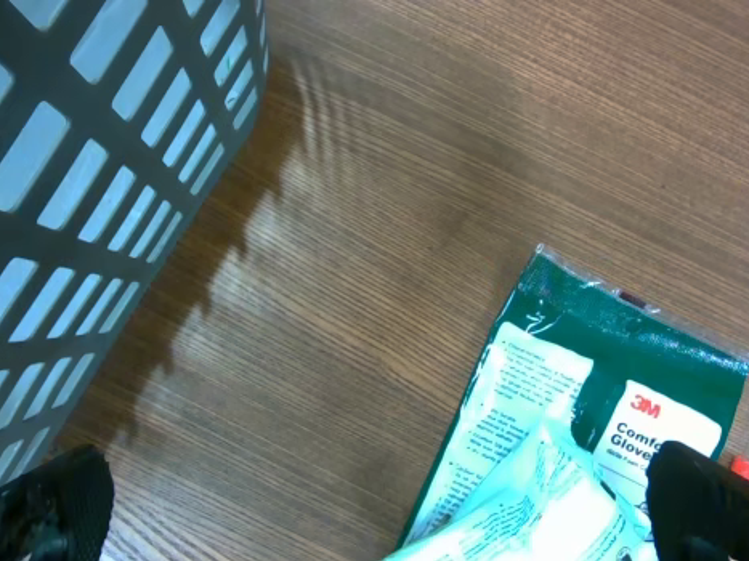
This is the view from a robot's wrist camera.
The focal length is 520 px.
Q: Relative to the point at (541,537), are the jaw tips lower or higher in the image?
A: Higher.
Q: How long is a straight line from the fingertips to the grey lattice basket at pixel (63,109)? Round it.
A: About 4 in.
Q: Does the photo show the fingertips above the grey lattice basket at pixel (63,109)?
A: No.
